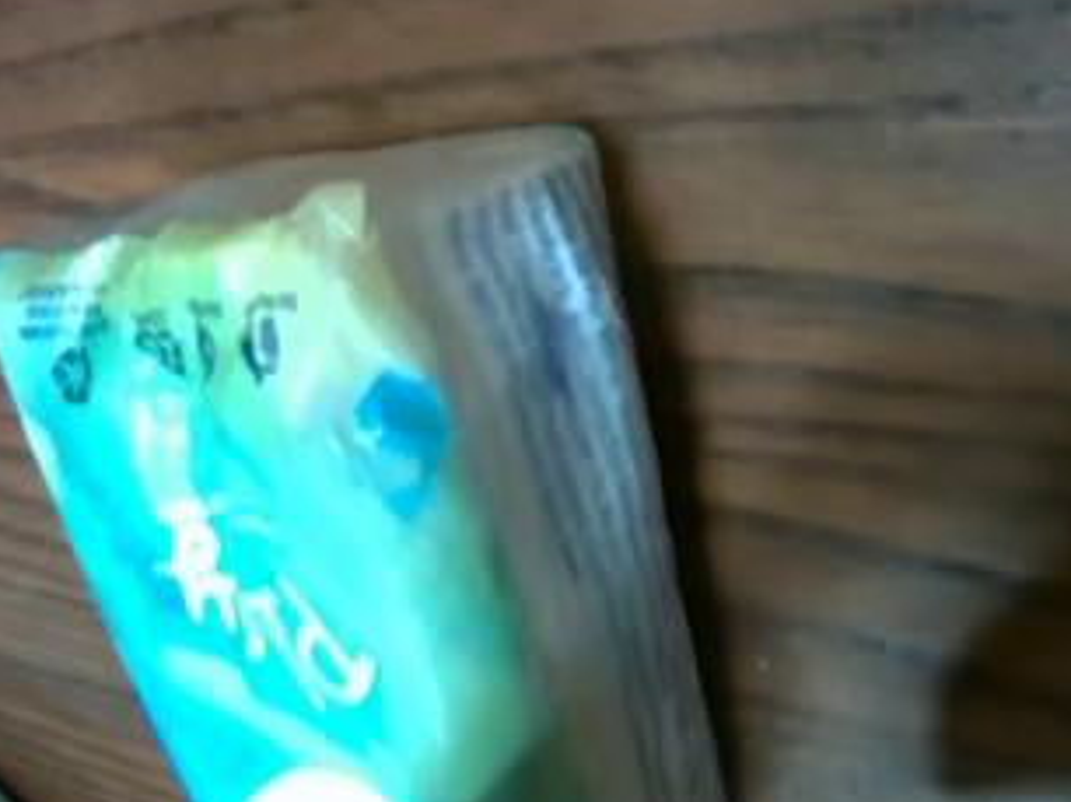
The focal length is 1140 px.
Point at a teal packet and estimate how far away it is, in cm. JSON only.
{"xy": [316, 355], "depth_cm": 7.7}
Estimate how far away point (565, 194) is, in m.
0.087
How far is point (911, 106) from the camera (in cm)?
8.0
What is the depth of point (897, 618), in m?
0.098
